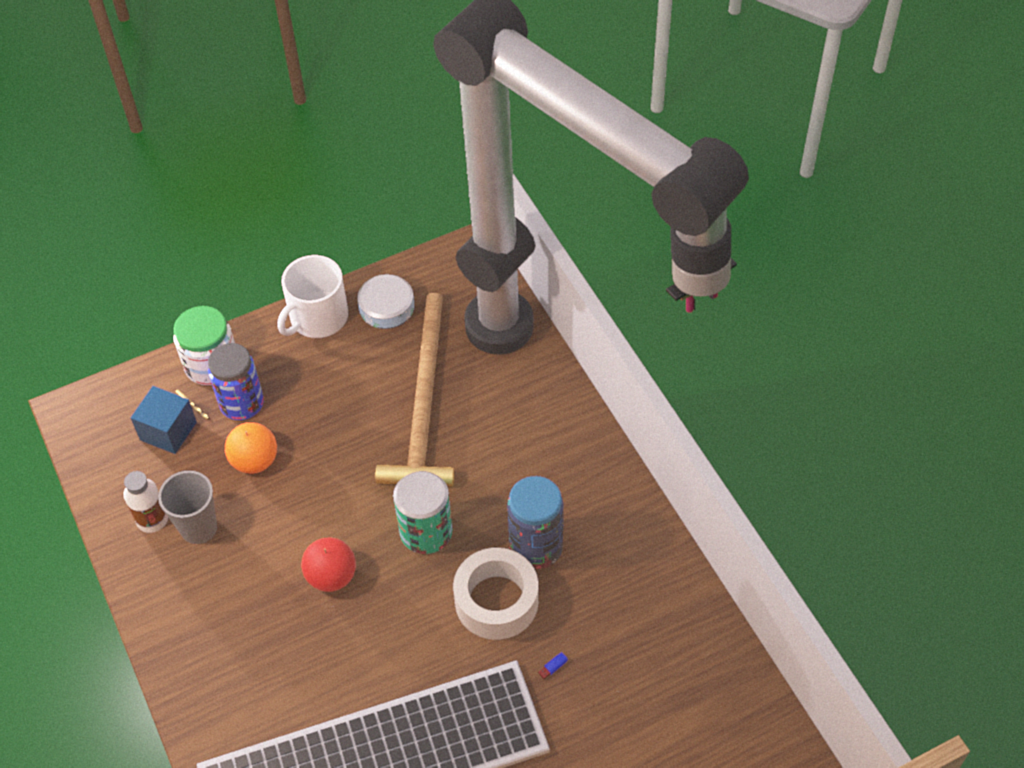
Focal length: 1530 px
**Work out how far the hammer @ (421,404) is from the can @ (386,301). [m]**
0.19

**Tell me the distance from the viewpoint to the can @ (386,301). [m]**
2.35

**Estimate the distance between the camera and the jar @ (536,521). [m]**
2.01

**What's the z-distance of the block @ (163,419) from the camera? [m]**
2.21

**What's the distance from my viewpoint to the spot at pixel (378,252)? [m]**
3.30

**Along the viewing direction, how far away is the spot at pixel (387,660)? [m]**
2.05

